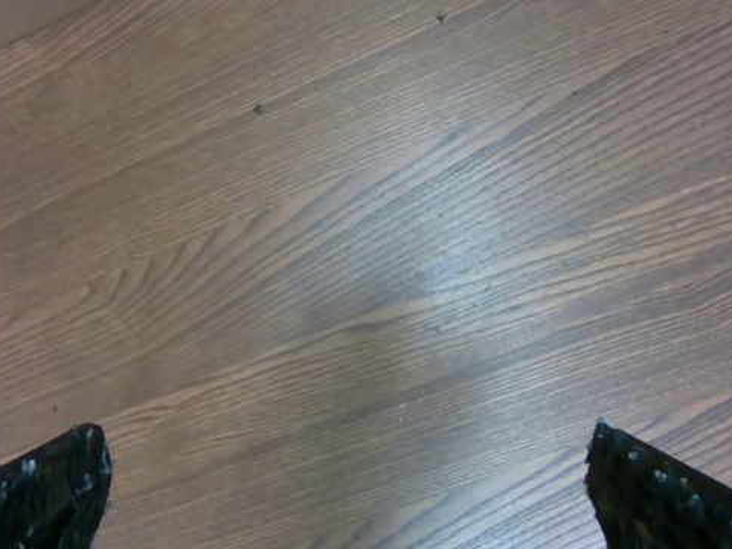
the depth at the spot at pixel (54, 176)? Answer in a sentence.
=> It's roughly 46.3 centimeters from the lens.
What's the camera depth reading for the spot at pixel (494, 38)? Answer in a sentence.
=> It's roughly 43.5 centimeters from the lens.
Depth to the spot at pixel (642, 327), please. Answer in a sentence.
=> It's about 41.1 centimeters away.
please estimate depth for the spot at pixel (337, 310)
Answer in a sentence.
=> It's roughly 43.3 centimeters from the lens.
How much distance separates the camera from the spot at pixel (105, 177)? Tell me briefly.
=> Maybe 45.9 centimeters.
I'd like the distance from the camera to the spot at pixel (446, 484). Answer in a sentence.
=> It's roughly 41.8 centimeters from the lens.
